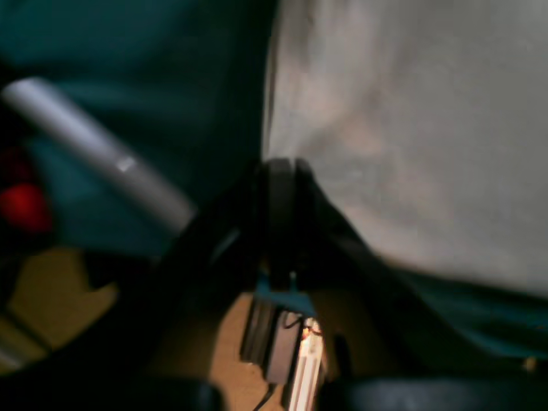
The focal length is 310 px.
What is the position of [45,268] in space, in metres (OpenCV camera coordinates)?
(-0.632, 0.173, 0.858)

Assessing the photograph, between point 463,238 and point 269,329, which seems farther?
point 269,329

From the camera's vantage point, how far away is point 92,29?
0.16m

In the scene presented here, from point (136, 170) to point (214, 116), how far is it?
4.8 cm

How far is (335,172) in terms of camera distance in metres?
0.15

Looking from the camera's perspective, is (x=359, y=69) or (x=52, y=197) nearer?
(x=52, y=197)

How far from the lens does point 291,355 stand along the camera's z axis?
0.84 metres

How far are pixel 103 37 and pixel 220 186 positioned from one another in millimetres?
98

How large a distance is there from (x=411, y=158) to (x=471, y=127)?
0.04 metres

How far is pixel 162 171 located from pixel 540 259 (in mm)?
203

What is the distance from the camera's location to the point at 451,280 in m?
0.16

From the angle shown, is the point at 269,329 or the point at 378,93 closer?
the point at 378,93

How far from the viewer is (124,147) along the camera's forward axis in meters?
0.16

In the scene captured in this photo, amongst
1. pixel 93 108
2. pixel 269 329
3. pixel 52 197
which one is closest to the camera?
pixel 52 197

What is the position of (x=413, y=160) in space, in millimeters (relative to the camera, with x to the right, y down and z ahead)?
(73, -24, 161)

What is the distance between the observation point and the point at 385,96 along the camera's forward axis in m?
0.16

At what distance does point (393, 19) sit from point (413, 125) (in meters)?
0.06

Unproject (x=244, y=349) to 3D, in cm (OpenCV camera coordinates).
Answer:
(-8.1, 39.6, 84.6)

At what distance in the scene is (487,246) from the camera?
0.16 m

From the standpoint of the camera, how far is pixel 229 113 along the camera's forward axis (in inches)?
6.36

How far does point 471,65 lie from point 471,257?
0.10m

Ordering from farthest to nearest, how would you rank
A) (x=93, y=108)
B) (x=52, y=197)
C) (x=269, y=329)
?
(x=269, y=329)
(x=93, y=108)
(x=52, y=197)

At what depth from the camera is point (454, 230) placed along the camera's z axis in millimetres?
160
